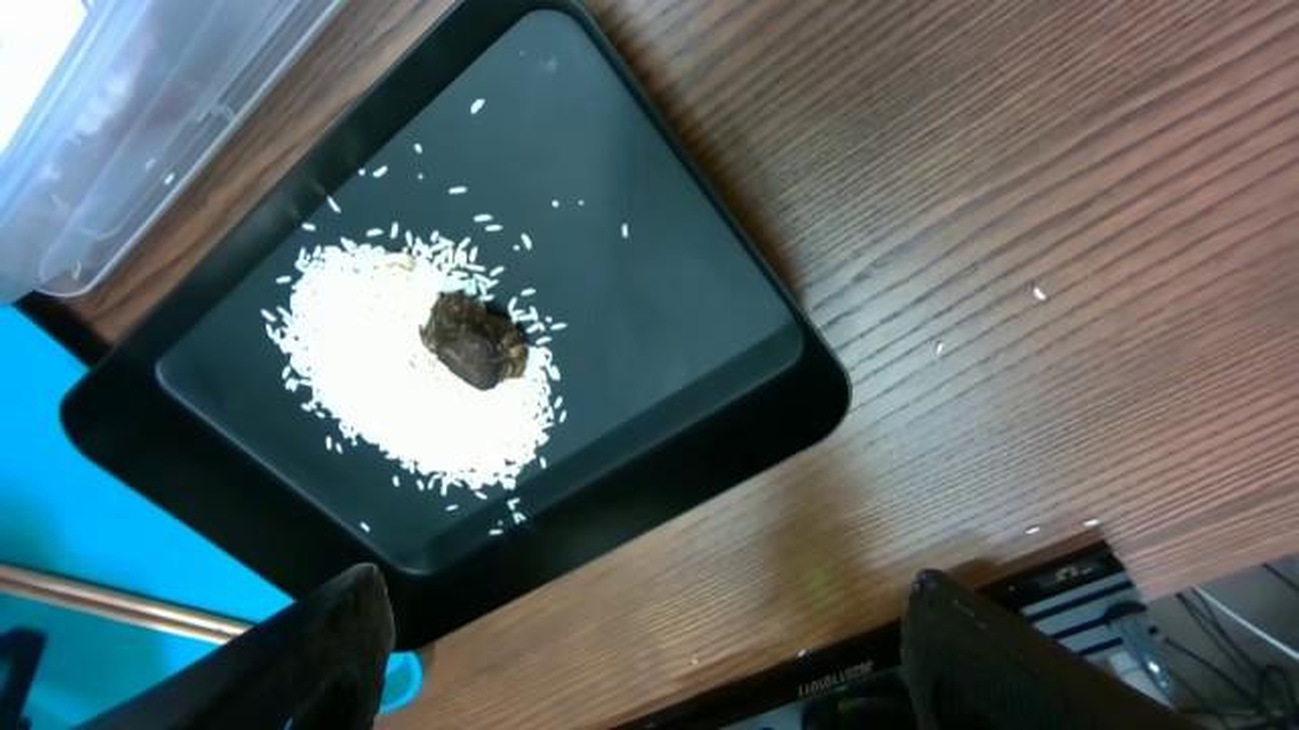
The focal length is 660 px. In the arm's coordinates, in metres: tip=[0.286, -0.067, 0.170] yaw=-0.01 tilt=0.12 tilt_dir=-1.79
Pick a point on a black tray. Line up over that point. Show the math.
Black tray: at (701, 388)
Where the gripper would land: (659, 208)
Offset right in the picture ≈ 0.020 m
Offset up in the picture ≈ -0.080 m
Picture right, in the arm's axes = (cos(yaw), sin(yaw)) = (cos(-0.01), sin(-0.01)) = (1.000, -0.010)
Picture up, in the arm's axes = (-sin(yaw), cos(yaw)) = (0.010, 1.000)
Move = offset right · picture right + offset up · picture up = 0.020 · (1.000, -0.010) + (-0.080) · (0.010, 1.000) = (0.019, -0.080) m
Target = tip + move = (0.286, -0.067) + (0.019, -0.080) = (0.305, -0.147) m
Distance to move = √(0.019² + (-0.080)²) = 0.082 m
Lined up already (within 0.02 m)? 0.082 ≥ 0.02, so no
